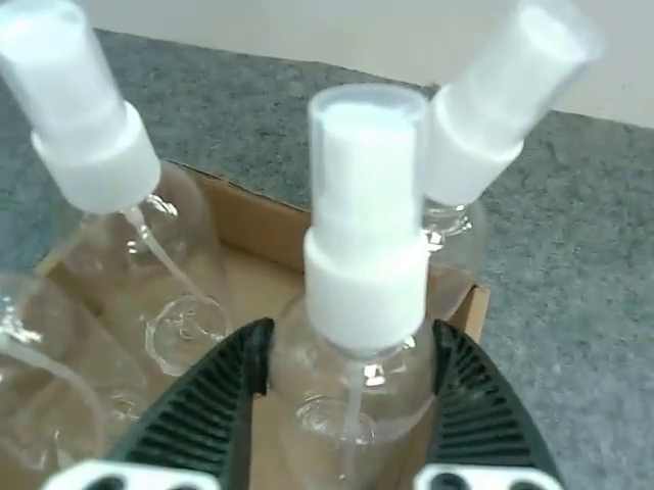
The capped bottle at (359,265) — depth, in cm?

Looks like 7.6 cm.

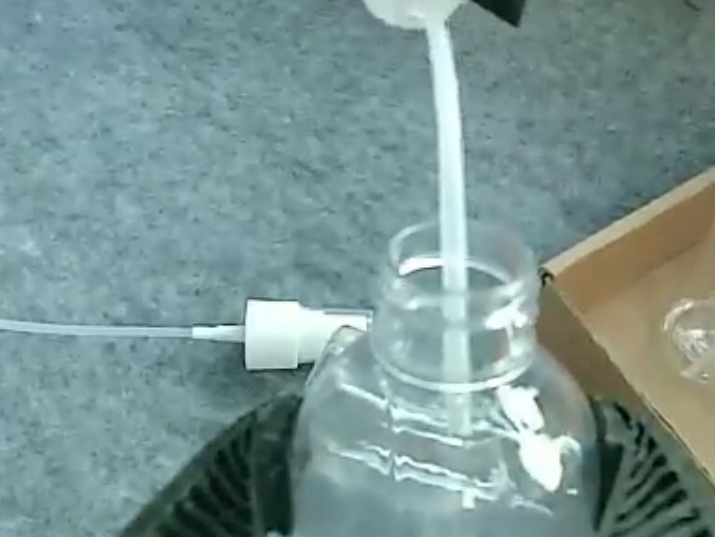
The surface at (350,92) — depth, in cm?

Looks like 36.3 cm.

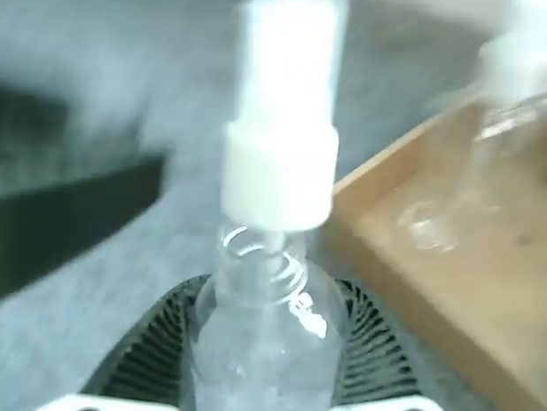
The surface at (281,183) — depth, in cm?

Looks like 6.6 cm.

